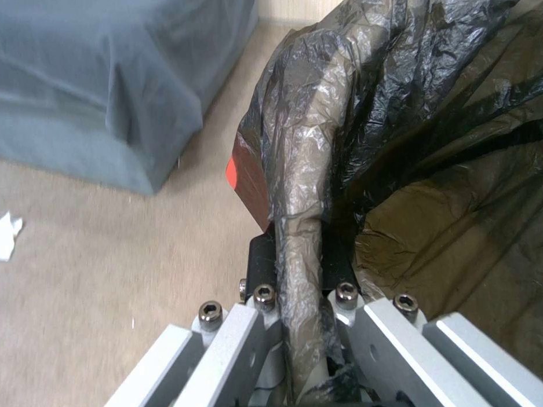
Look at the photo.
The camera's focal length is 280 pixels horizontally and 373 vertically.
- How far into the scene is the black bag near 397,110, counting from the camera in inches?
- about 5.6 inches
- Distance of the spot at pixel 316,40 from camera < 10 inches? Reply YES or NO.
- YES
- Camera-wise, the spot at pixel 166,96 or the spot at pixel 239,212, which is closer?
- the spot at pixel 166,96
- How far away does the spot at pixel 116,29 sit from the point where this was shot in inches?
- about 17.3 inches
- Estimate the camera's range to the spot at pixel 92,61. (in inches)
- about 17.7 inches
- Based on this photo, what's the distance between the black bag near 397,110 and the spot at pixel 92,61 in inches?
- about 19.0 inches
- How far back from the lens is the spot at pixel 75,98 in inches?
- about 19.7 inches
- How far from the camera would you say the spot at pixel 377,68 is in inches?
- about 5.4 inches
